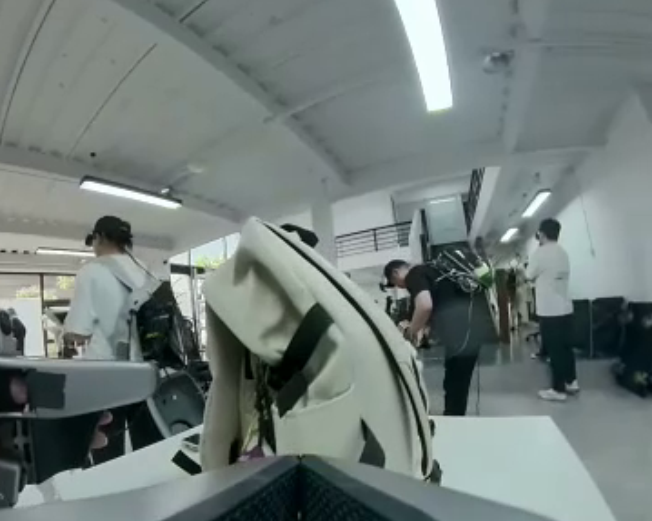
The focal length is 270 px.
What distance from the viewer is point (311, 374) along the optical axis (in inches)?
9.52

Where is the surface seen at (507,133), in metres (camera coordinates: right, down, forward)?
(1.913, -1.422, 2.650)

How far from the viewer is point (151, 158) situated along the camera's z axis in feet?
8.646

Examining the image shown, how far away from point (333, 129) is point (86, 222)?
3.891 meters

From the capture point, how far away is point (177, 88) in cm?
187.7

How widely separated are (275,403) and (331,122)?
2.843 m

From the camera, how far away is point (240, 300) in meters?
0.300

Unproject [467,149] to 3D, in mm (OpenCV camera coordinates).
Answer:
(1637, -1337, 3058)

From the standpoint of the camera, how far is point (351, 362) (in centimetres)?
23.8

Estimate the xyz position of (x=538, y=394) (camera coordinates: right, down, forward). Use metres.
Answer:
(2.212, 1.240, 2.200)

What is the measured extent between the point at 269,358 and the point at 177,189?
3763 mm

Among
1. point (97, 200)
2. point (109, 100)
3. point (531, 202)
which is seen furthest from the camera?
point (531, 202)

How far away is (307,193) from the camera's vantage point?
3898 millimetres

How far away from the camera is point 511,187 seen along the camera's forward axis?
3.905 meters

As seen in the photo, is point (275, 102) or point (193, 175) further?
point (193, 175)

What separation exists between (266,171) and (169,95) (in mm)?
1534

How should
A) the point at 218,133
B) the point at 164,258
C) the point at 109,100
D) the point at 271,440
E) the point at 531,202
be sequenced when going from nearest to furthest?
the point at 271,440
the point at 109,100
the point at 218,133
the point at 531,202
the point at 164,258

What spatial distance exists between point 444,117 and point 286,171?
1.879m

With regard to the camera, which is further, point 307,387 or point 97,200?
point 97,200

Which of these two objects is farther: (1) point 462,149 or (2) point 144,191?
(1) point 462,149

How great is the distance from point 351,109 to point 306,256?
259.2cm

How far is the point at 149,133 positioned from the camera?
2.264 metres

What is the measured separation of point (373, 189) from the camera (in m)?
3.576
